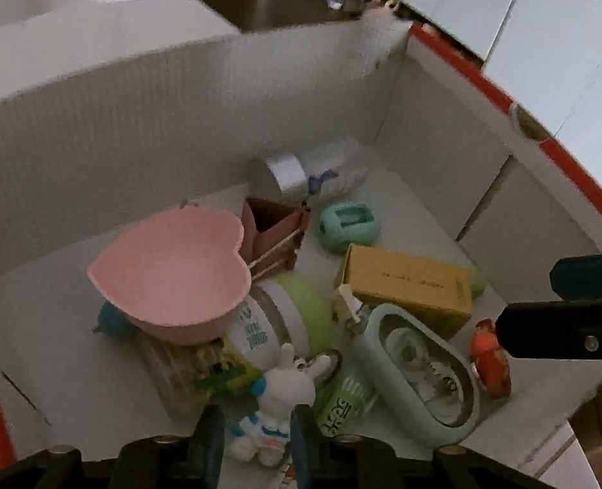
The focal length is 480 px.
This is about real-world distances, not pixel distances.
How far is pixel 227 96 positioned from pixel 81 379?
171mm

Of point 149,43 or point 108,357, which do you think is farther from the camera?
point 149,43

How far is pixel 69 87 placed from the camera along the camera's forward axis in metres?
0.193

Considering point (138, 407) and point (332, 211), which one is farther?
point (332, 211)

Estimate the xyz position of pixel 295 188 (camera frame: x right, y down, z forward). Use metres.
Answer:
(-0.003, -0.035, 0.299)

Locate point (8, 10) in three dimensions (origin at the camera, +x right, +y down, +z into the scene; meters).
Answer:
(-0.574, -0.500, 0.759)

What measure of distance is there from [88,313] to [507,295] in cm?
24.2

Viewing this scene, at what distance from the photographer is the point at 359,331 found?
0.738 ft

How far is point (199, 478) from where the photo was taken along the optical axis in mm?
82

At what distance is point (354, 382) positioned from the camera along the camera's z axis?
0.730 feet

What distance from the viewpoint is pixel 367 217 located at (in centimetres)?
29.4

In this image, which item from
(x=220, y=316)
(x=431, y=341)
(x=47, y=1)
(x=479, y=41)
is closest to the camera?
(x=220, y=316)

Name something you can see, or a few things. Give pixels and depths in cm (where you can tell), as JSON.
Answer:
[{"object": "bunny figurine", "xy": [281, 397]}, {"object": "orange toy", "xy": [490, 364], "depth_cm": 23.7}, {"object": "cardboard box", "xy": [159, 111], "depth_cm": 24.0}, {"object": "pale green case", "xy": [422, 368], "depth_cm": 22.3}]

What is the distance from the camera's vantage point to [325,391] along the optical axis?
8.76 inches

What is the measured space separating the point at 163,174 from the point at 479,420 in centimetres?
22.4

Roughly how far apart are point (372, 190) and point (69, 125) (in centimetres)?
19.9

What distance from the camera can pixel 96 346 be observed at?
214mm

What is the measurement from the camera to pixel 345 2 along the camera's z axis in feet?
6.837
